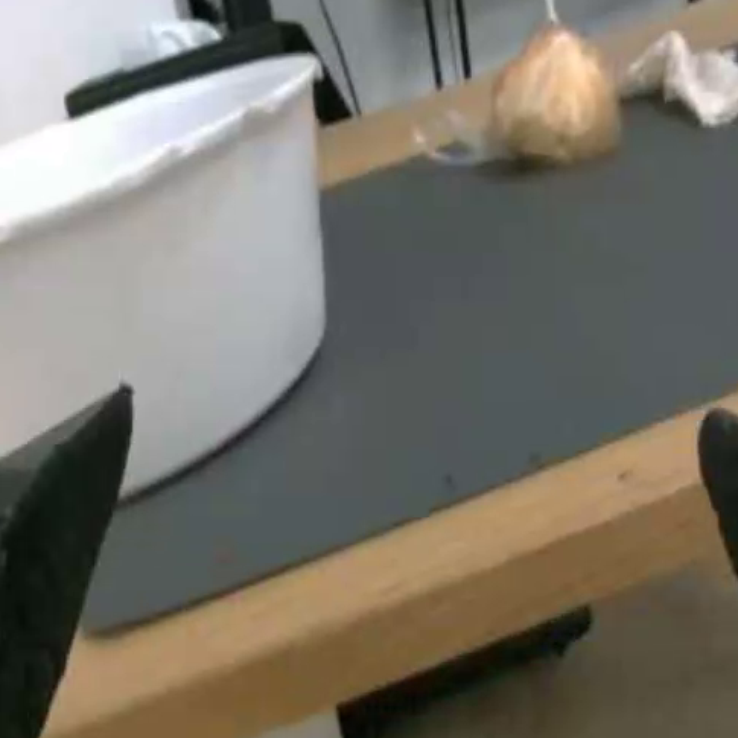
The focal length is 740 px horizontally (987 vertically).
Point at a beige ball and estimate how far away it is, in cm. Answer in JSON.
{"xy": [556, 102], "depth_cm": 45.7}
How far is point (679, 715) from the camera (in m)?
1.109
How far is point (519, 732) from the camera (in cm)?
115.4
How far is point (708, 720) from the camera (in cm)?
109.0
